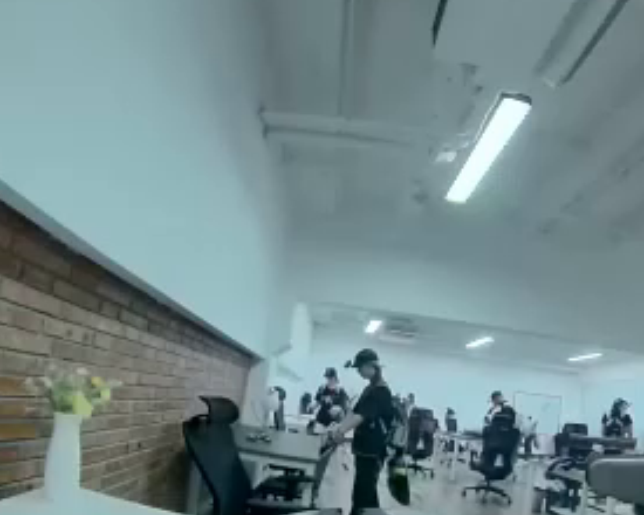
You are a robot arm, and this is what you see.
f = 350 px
Report the point-to-point distance between the point at column 92, row 291 and the point at column 387, row 263. Use m. roughly 2.95 metres
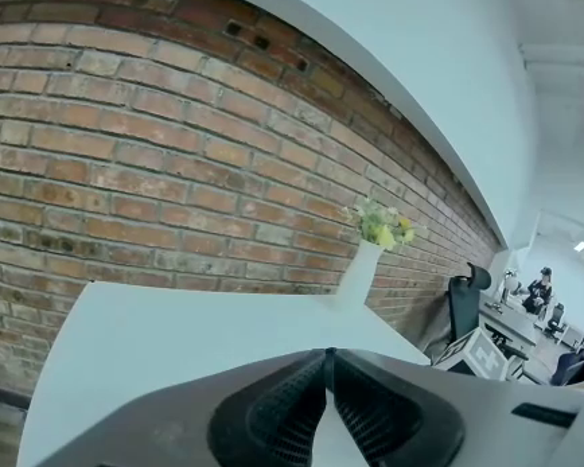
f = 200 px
Report the point-to-point distance between the point at column 460, row 326 and the point at column 498, row 182. Use m. roughly 0.97 metres
